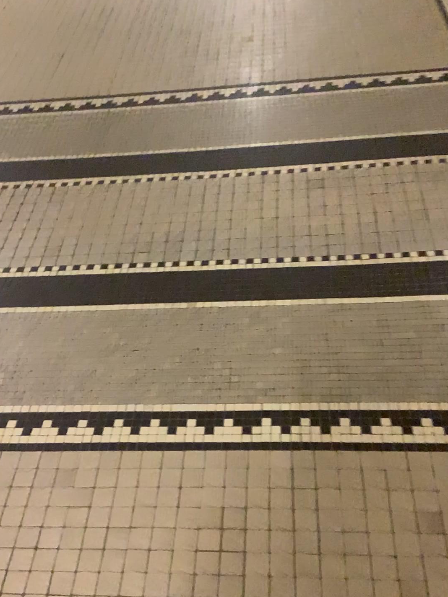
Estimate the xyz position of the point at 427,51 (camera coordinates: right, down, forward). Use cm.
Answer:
(76, -92, 257)

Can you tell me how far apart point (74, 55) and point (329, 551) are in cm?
242

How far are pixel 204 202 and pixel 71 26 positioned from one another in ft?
5.42

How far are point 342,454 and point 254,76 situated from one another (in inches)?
66.8

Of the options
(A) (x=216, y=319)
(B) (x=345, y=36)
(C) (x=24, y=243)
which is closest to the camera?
(A) (x=216, y=319)

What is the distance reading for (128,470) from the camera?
1344 millimetres

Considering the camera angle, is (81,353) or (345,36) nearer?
(81,353)

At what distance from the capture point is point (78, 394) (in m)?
1.49

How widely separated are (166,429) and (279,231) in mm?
709

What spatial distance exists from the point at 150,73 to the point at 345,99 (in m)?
0.80

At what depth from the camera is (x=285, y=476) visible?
1299mm

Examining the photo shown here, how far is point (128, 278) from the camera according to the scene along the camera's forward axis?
70.0 inches

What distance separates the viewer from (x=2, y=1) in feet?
11.4

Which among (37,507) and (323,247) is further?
(323,247)

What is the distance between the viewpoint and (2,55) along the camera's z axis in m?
2.96

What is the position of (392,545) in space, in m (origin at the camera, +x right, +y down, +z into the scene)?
(0.30, 0.44, 1.18)

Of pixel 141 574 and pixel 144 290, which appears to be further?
pixel 144 290

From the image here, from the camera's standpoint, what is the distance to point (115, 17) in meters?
3.19

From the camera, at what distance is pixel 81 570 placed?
3.92 feet

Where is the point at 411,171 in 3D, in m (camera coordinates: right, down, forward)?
(0.55, -0.37, 2.00)

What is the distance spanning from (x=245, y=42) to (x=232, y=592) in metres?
2.29

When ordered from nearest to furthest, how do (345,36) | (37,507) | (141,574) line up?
(141,574) → (37,507) → (345,36)

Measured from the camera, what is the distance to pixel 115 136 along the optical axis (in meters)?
2.32
